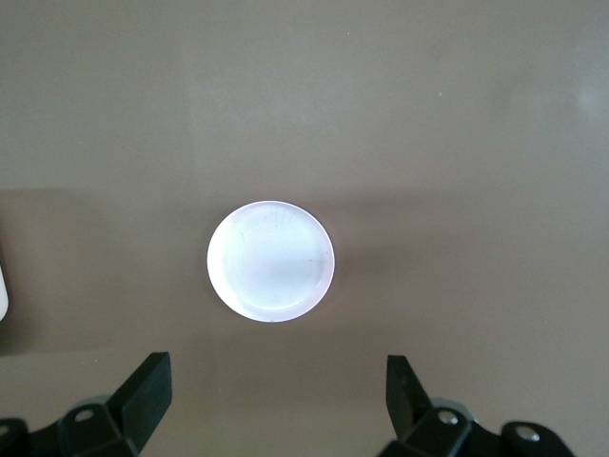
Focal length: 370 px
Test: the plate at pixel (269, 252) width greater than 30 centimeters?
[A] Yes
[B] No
B
